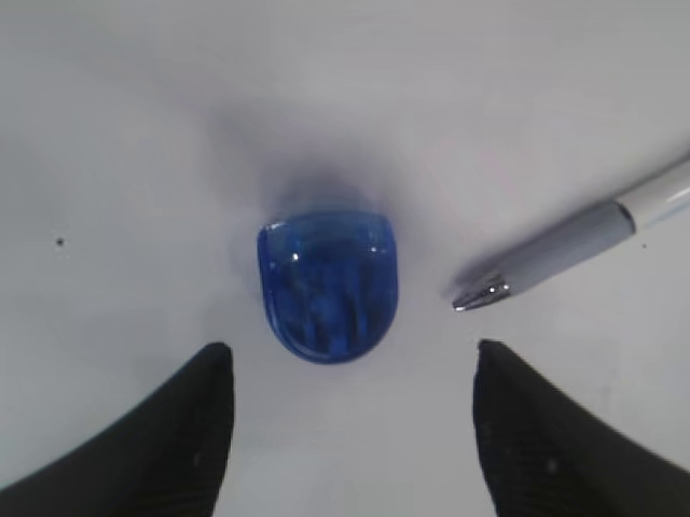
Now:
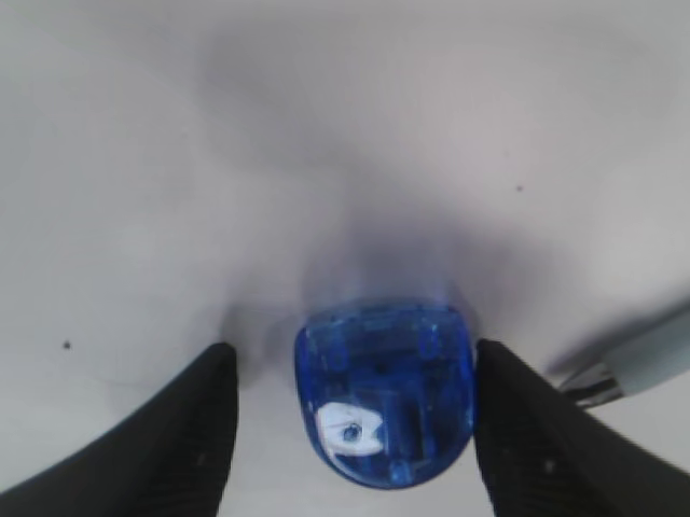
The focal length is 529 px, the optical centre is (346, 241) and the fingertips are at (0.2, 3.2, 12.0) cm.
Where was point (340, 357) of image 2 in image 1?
[293, 246]
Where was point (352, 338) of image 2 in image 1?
[303, 232]
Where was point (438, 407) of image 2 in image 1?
[370, 291]
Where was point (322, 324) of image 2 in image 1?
[279, 224]
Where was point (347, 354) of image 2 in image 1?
[299, 244]
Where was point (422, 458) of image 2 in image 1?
[356, 333]
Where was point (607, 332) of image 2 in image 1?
[498, 249]
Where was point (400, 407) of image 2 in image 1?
[339, 290]
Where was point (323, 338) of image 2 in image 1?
[281, 233]
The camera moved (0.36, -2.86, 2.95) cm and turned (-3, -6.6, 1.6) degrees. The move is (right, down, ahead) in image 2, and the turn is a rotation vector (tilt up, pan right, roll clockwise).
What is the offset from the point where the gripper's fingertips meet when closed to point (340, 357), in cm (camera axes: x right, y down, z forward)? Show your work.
Match in image 1: (293, 246)
Lens distortion: small
Without the rotation = (293, 246) rotated by (3, 6.6, -1.6) degrees = (354, 219)
Shift in y = 219 - 357 = -138 px
Pixels from centre = 219 - 241 = -22 px
Depth = (focal length * move down - pixels from centre * move ahead) / shift = (529 * (-2.86) - (-22) * 2.95) / (-138) = (-1512.94 - (-64.9)) / (-138) = -1448.04 / (-138) = 10.5 cm
Right of the camera = (x - centre x) * depth / focal length = (340 - 346) * 10.5 / 529 = -0.1 cm
Down from the camera = (y - centre y) * depth / focal length = (357 - 241) * 10.5 / 529 = 2.3 cm
From the fingertips = (right, down, depth) - fingertips = (-0.1, 2.3, 10.5) - (0.2, 3.2, 12.0) = (-0.3, -0.9, -1.5) cm
Is that point where the fingertips would close? maybe
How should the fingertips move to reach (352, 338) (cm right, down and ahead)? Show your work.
Match in image 1: (303, 232)
Lens distortion: small
Without the rotation = (303, 232) rotated by (3, 6.6, -1.6) degrees = (363, 205)
Shift in y = 205 - 338 = -133 px
Pixels from centre = 205 - 241 = -36 px
Depth = (focal length * move down - pixels from centre * move ahead) / shift = (529 * (-2.86) - (-36) * 2.95) / (-133) = (-1512.94 - (-106.2)) / (-133) = -1406.74 / (-133) = 10.6 cm
Right of the camera = (x - centre x) * depth / focal length = (352 - 346) * 10.6 / 529 = 0.1 cm
Down from the camera = (y - centre y) * depth / focal length = (338 - 241) * 10.6 / 529 = 1.9 cm
From the fingertips = (right, down, depth) - fingertips = (0.1, 1.9, 10.6) - (0.2, 3.2, 12.0) = (-0.1, -1.3, -1.4) cm
Is that point where the fingertips would close? maybe
